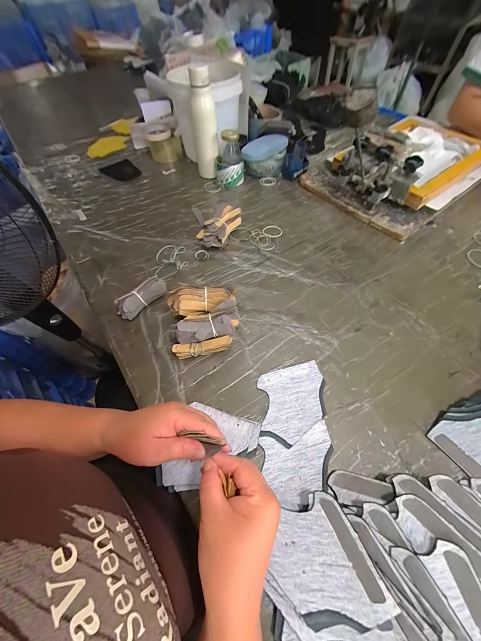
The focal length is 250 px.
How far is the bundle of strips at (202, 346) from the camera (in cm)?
42.2
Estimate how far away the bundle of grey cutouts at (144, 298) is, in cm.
47.6
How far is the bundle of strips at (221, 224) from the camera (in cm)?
58.2
